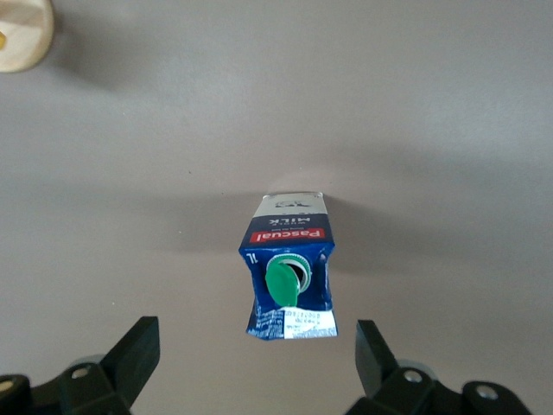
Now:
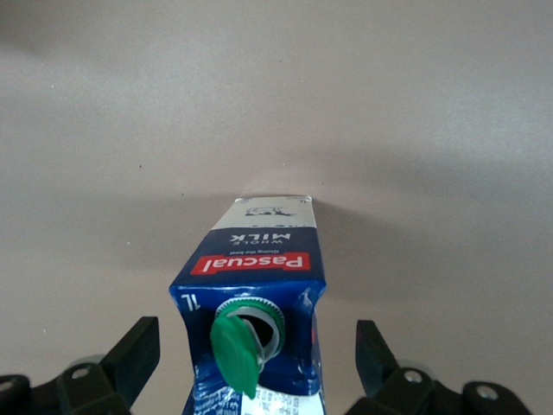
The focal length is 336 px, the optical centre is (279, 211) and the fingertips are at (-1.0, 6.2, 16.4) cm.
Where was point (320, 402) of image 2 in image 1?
[332, 316]
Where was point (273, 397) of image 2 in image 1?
[304, 314]
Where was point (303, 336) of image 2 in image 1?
[321, 276]
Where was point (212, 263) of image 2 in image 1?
[262, 236]
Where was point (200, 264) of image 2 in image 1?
[254, 236]
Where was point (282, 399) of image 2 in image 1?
[310, 315]
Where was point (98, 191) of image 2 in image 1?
[157, 192]
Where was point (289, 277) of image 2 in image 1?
[312, 241]
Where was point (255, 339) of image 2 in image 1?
[294, 275]
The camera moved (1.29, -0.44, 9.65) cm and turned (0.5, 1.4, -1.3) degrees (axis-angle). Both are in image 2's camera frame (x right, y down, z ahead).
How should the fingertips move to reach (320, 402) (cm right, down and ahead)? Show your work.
Match in image 1: (332, 316)
Lens distortion: small
With the camera's turn undone = (332, 316) rotated by (-0.5, -1.4, 1.3) degrees = (321, 320)
Disparity in y = 320 - 402 = -82 px
Pixels from centre = 320 - 211 = 109 px
Depth = (focal length × move down - pixels from centre × move ahead) / disparity = (336 × (-0.44) - 109 × 9.65) / (-82) = (-147.84 - 1051.85) / (-82) = -1199.69 / (-82) = 14.6 cm
Right of the camera = (x - centre x) × depth / focal length = (320 - 279) × 14.6 / 336 = 1.8 cm
Down from the camera = (y - centre y) × depth / focal length = (402 - 211) × 14.6 / 336 = 8.3 cm
Offset = (right, down, depth) - fingertips = (1.8, 8.3, 14.6) - (-1.0, 6.2, 16.4) = (2.8, 2.1, -1.8) cm
Between the fingers? no
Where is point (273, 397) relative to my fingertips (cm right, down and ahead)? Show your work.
Match in image 1: (304, 314)
Lens distortion: small
With the camera's turn undone = (304, 314) rotated by (-0.5, -1.4, 1.3) degrees = (293, 318)
Disparity in y = 318 - 397 = -79 px
Pixels from centre = 318 - 211 = 107 px
Depth = (focal length × move down - pixels from centre × move ahead) / disparity = (336 × (-0.44) - 107 × 9.65) / (-79) = (-147.84 - 1032.55) / (-79) = -1180.39 / (-79) = 14.9 cm
Right of the camera = (x - centre x) × depth / focal length = (273 - 279) × 14.9 / 336 = -0.3 cm
Down from the camera = (y - centre y) × depth / focal length = (397 - 211) × 14.9 / 336 = 8.2 cm
Offset = (right, down, depth) - fingertips = (-0.3, 8.2, 14.9) - (-1.0, 6.2, 16.4) = (0.7, 2.0, -1.5) cm
Between the fingers? no
